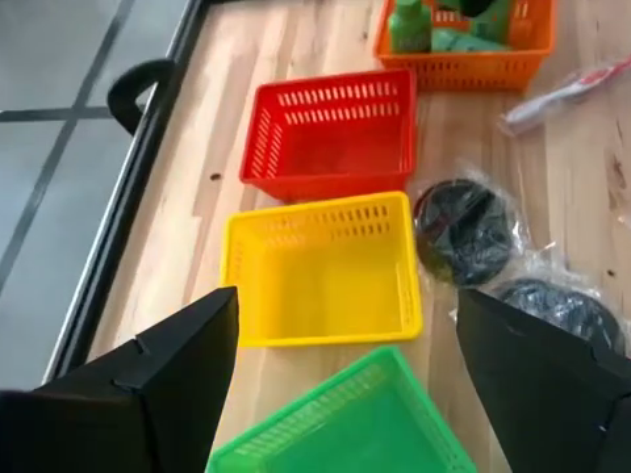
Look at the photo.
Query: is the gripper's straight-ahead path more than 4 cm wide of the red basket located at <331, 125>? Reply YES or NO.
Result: NO.
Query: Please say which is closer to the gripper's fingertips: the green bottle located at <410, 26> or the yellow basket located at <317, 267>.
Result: yellow basket
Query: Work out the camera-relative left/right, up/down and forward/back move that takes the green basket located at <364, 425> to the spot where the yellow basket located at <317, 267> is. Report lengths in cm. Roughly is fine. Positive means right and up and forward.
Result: [-3, +11, +6]
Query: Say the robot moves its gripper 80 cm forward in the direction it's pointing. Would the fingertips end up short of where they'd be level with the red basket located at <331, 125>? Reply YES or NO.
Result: NO.
